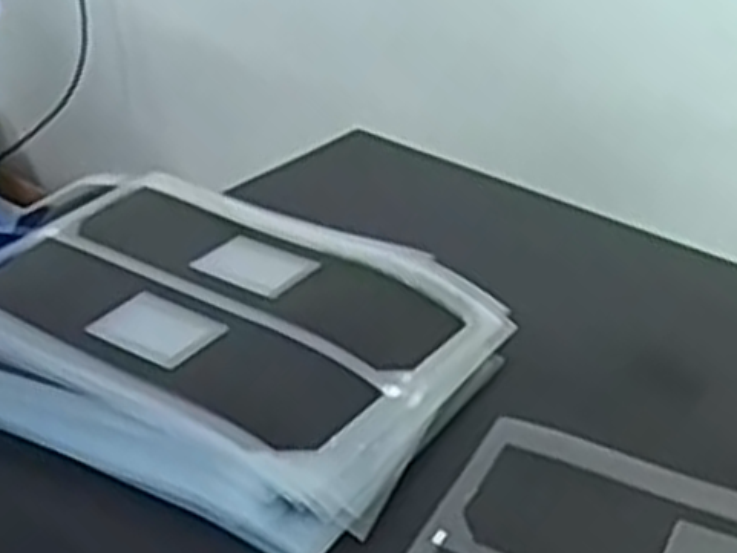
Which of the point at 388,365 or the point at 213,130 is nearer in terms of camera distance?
the point at 388,365

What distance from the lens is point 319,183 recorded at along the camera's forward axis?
1.011 m

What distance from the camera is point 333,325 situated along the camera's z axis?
0.689 m

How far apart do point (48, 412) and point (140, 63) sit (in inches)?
44.34

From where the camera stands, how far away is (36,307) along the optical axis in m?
0.702

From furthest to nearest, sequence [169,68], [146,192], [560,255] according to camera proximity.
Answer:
[169,68] > [560,255] > [146,192]

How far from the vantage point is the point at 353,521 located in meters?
0.601

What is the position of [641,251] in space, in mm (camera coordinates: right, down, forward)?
(254, -23, 1154)

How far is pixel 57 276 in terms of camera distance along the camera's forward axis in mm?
725

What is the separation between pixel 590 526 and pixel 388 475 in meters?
0.128

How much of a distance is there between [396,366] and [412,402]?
0.077 feet

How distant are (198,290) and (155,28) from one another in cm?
104.0

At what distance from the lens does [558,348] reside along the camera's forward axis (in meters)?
1.182

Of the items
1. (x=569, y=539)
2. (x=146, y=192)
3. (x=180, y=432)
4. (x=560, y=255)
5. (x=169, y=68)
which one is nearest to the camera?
(x=180, y=432)

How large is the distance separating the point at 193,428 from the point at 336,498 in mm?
83

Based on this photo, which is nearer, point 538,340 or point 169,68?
point 538,340

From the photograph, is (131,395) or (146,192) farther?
(146,192)

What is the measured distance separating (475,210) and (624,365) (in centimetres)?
23.0

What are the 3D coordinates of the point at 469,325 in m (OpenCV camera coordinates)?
(0.058, 0.028, 0.710)

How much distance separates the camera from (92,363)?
66.7cm

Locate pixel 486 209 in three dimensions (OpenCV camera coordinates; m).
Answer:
(0.106, -0.061, 1.100)

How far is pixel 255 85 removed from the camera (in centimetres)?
166.9

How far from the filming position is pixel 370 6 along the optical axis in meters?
1.554
